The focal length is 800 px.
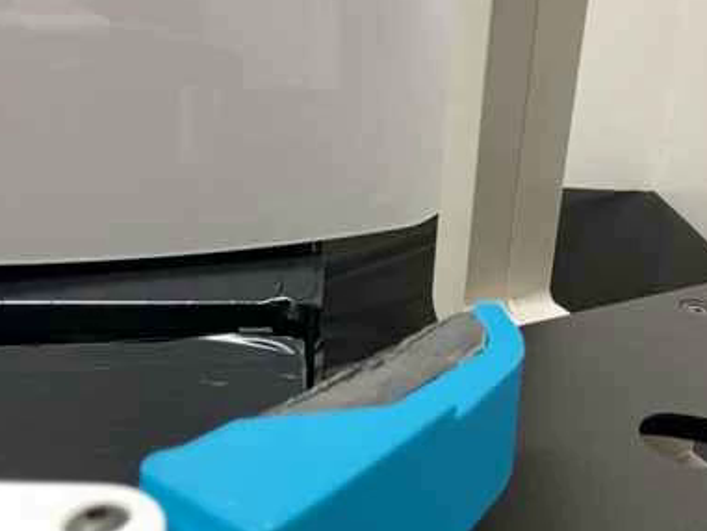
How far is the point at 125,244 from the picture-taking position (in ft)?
1.152

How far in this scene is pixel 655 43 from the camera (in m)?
0.570

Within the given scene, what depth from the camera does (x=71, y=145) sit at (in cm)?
32.9

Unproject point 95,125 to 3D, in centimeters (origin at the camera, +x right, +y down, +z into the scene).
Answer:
(-10.2, -5.6, 32.7)

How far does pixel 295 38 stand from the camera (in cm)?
32.8

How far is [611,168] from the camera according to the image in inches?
23.95

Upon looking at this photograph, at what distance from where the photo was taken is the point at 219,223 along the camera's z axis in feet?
1.165

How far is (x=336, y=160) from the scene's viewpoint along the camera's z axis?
0.355 metres

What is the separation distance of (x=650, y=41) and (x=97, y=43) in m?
0.412

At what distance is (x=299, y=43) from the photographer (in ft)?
1.080

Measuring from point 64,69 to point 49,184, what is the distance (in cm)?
4.7

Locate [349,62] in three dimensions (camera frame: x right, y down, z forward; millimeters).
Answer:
(-2, -86, 337)

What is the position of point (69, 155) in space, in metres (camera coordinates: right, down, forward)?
(-0.113, -0.044, 0.330)

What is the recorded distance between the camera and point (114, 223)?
345 mm
